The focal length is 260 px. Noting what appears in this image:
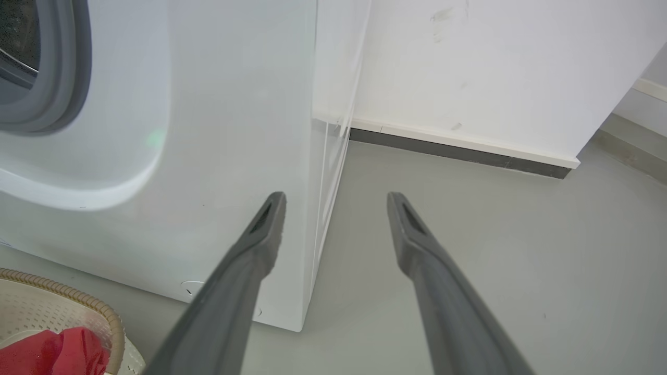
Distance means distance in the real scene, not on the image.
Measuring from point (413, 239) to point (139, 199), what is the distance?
0.758 ft

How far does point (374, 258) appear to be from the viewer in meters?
0.53

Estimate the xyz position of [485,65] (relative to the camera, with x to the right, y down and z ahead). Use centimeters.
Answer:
(38.2, -29.3, 62.5)

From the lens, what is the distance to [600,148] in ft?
3.11

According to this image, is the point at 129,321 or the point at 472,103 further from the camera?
the point at 472,103

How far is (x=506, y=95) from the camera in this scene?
658 millimetres

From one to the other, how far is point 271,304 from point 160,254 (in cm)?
14.4

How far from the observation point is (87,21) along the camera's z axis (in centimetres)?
14.2

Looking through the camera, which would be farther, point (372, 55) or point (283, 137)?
point (372, 55)

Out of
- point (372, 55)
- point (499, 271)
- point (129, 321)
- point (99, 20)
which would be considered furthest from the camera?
point (372, 55)

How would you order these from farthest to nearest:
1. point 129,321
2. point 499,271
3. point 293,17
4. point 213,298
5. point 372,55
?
1. point 372,55
2. point 499,271
3. point 129,321
4. point 293,17
5. point 213,298

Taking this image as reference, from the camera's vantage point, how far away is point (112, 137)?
20.3cm

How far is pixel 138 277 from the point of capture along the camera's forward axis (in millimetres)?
362

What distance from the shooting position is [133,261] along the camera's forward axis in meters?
0.32

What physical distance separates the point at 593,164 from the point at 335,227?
3.190 ft

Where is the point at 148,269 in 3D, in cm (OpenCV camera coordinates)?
(-23.9, 11.1, 32.9)

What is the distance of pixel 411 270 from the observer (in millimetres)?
84

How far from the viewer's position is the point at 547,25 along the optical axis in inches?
21.53

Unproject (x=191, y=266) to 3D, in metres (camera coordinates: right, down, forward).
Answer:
(-0.161, 0.094, 0.292)

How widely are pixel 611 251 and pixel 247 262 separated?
0.88 m

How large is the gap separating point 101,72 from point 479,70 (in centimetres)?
73.4

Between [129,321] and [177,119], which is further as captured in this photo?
[129,321]

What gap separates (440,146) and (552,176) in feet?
1.21
